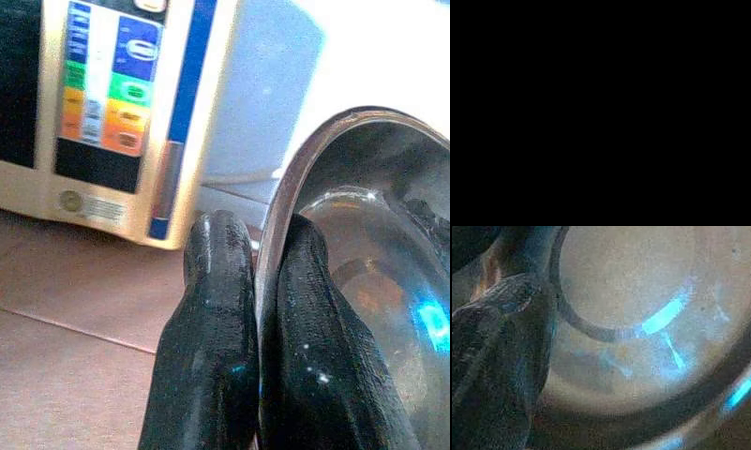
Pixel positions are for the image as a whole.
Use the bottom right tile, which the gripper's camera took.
1. Estimate how far from the lens the bowl at (644, 240) is.
A) 74.2cm B) 36.5cm C) 150.9cm D) 17.9cm
D
2. At what distance from the camera does pixel (741, 265) appear?
A) 7.8cm B) 15.4cm
B
3. Find the distance between the bowl at (644, 240) and pixel (479, 384).
A) 12.5cm B) 18.9cm
A
4. Going by depth from the camera, is pixel (653, 348) the nearer one relative to pixel (479, 384)?
A) No B) Yes
A
5. Pixel (634, 294) to pixel (553, 306), how far?
A) 5.3cm B) 7.9cm
B
